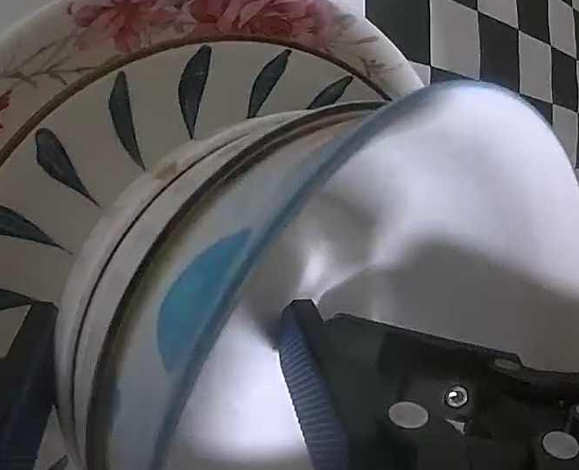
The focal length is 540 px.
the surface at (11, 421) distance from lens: 7.6 cm.
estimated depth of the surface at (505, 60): 28.7 cm.
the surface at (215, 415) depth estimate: 14.5 cm.
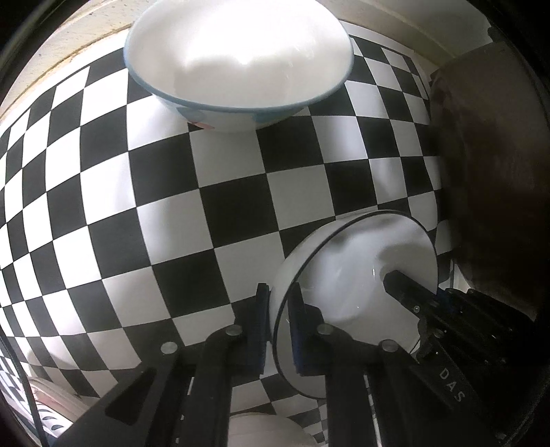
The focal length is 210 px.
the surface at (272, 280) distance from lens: 14.6 cm.
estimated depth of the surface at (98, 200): 10.6 cm.
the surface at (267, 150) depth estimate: 13.7 cm.
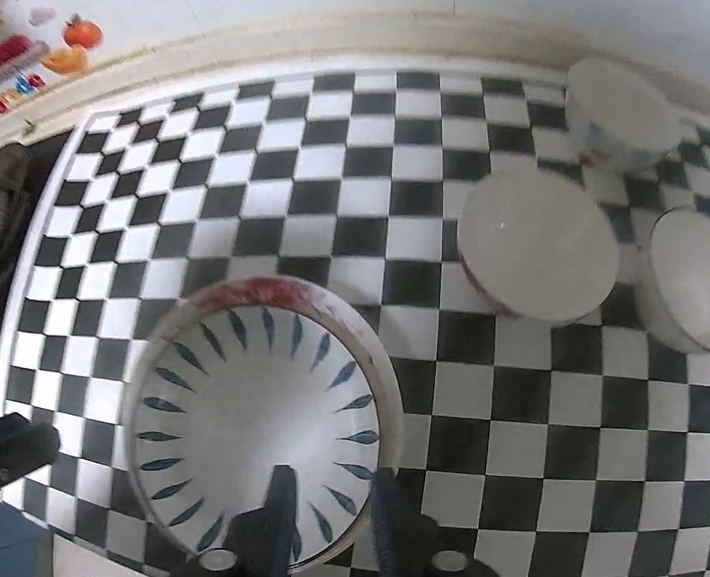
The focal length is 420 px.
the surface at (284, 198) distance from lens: 37.2 cm.
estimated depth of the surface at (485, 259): 26.3 cm.
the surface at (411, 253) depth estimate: 33.5 cm.
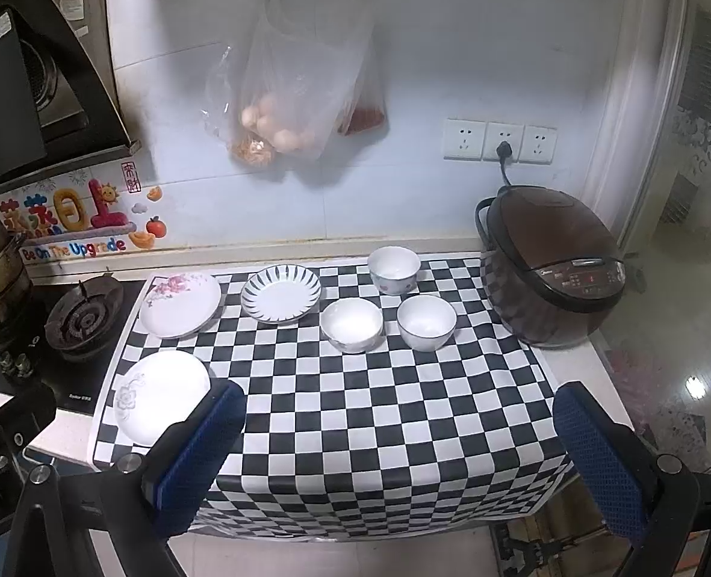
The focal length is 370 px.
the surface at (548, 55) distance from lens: 58.1 cm.
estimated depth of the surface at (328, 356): 69.3 cm.
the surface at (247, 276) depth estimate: 87.9 cm.
